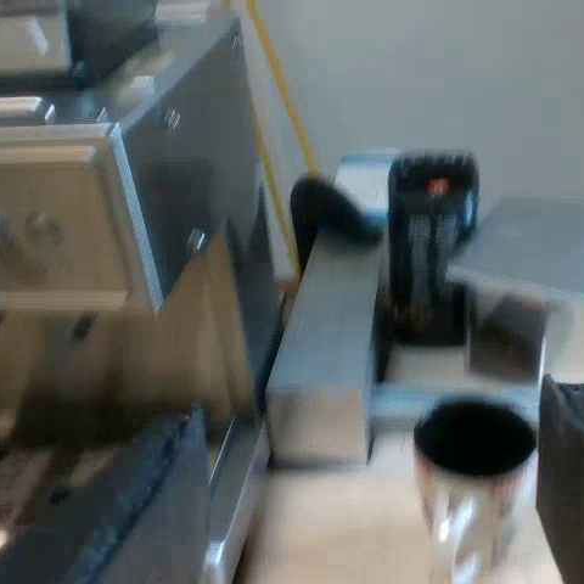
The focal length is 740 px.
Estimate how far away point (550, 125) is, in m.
1.19
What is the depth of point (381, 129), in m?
1.22
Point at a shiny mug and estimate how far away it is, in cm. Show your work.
Location: (475, 487)
Endpoints: (419, 489), (518, 489)
Apparent size = 518 - 419 = 99 px
Actual size ~ 6.5 cm
Depth = focal length * actual size / apparent size = 740 * 6.5 / 99 = 48.6 cm
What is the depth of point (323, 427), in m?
0.59
